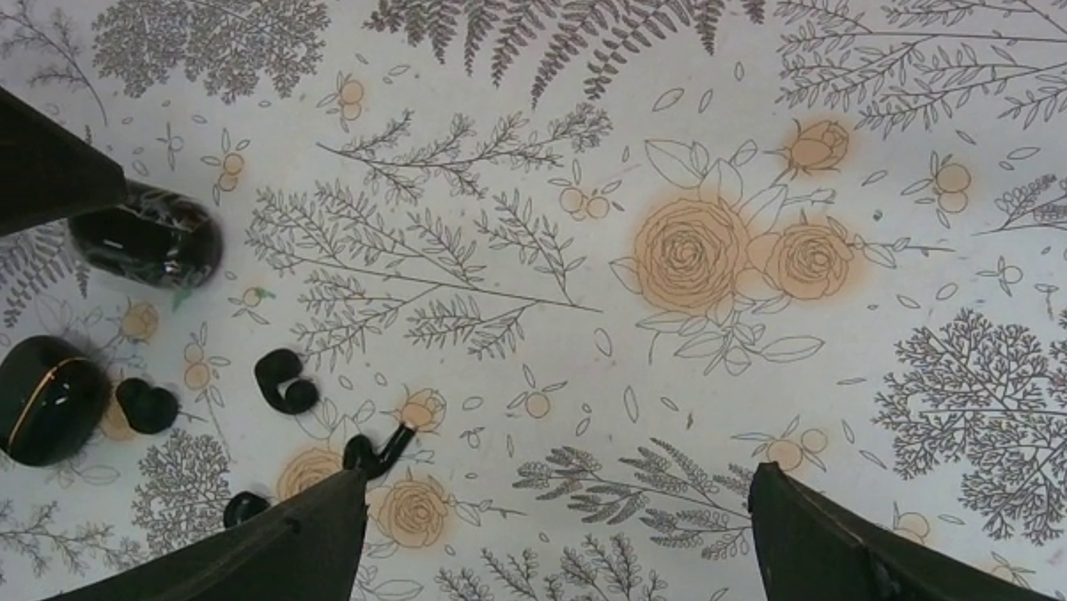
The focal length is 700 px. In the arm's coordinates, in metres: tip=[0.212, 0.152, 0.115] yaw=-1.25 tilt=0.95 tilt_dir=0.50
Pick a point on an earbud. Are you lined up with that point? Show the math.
Earbud: at (282, 366)
Going straight down, the gripper lands at: (633, 465)
Gap right in the picture ~ -0.138 m
Gap up in the picture ~ 0.037 m
Picture right, in the arm's axes = (cos(yaw), sin(yaw)) = (cos(-1.25), sin(-1.25)) = (0.315, -0.949)
Picture up, in the arm's axes = (-sin(yaw), cos(yaw)) = (0.949, 0.315)
Move = gap right * picture right + gap up * picture up = -0.138 * (0.315, -0.949) + 0.037 * (0.949, 0.315) = (-0.008, 0.143) m
Goal = tip + move = (0.212, 0.152) + (-0.008, 0.143) = (0.204, 0.295) m
Length of the move = sqrt((-0.008)**2 + 0.143**2) = 0.143 m
Lined up (within 0.02 m)? 0.143 >= 0.02, so no
